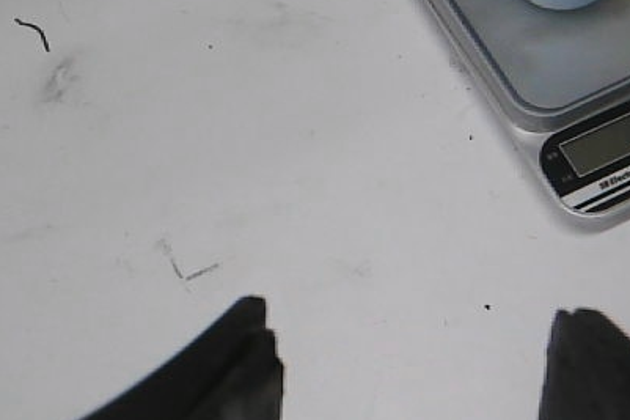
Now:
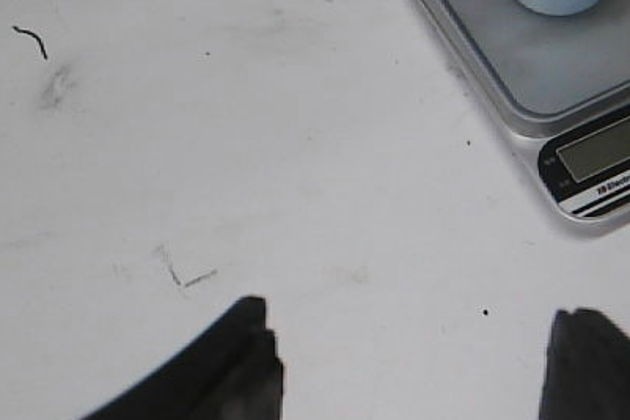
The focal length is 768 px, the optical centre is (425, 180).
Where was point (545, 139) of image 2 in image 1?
[548, 133]
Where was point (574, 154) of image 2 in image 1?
[576, 149]
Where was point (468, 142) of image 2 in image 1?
[471, 137]
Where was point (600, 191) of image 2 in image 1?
[603, 186]
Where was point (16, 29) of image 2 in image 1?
[18, 21]
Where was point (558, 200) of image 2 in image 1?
[560, 195]
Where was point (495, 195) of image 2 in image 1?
[497, 190]
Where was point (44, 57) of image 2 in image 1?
[47, 50]
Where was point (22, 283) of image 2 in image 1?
[24, 276]
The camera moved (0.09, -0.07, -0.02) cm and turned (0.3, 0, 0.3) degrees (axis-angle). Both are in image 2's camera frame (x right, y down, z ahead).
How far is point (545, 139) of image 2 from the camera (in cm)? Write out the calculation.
Match in image 1: (548, 133)
Lens distortion: small
With the camera's turn undone = (548, 133) rotated by (-0.3, 0, -0.3) degrees = (548, 136)
Disparity in x = 548 − 545 = 3 px, too small to triangulate
Depth by eye ≈ 39.5 cm
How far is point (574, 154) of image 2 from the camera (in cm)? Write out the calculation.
Match in image 1: (576, 149)
Lens distortion: small
With the camera's turn undone = (576, 149) rotated by (-0.3, 0, -0.3) degrees = (576, 152)
Disparity in x = 576 − 574 = 2 px, too small to triangulate
Depth by eye ≈ 39.1 cm
